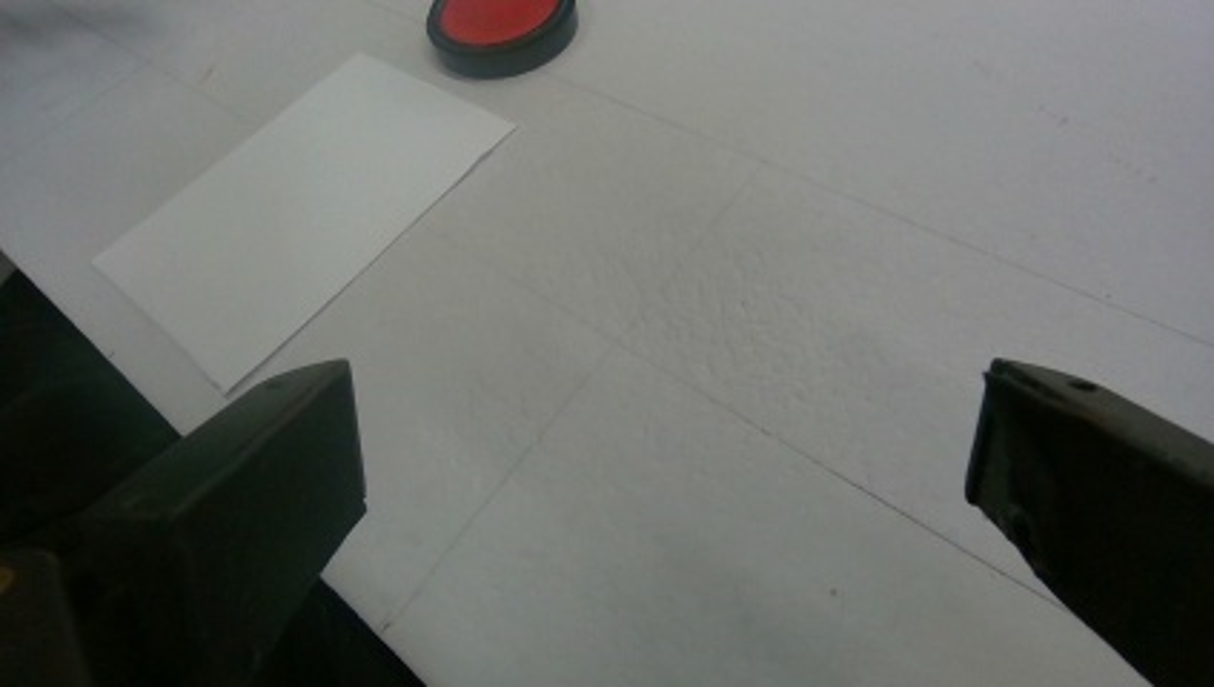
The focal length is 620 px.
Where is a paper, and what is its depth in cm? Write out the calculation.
Pixel: (259, 241)
Opposite edges: (161, 326), (434, 86)
Size in the image = √((434 − 161)² + (326 − 86)²) = 363 px
Physical size ≈ 14.8 cm
Depth = focal length × physical size / size in the image = 620 × 14.8 / 363 = 25.3 cm
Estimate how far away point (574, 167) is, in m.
0.242
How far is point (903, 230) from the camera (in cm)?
20.8
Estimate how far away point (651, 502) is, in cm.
17.5
